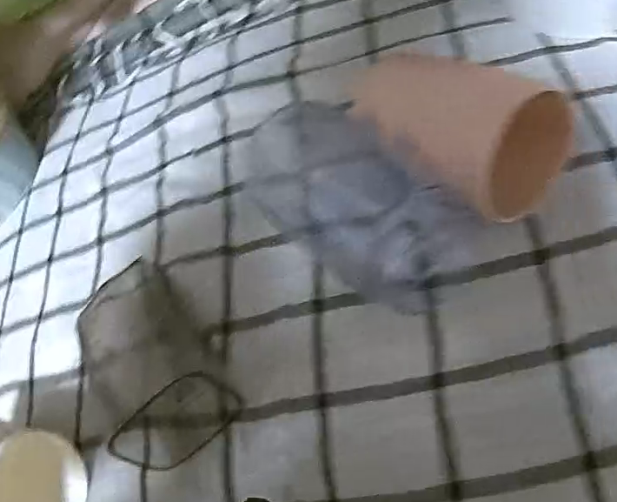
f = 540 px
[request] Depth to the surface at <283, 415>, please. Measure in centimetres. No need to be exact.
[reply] 26 centimetres
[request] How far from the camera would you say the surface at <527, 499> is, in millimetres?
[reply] 190 millimetres
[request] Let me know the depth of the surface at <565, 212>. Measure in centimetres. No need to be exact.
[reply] 26 centimetres
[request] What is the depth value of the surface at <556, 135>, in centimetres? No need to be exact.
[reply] 25 centimetres
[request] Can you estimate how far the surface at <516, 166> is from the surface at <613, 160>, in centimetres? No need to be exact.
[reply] 6 centimetres
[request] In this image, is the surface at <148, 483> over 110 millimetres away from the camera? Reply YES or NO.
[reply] YES
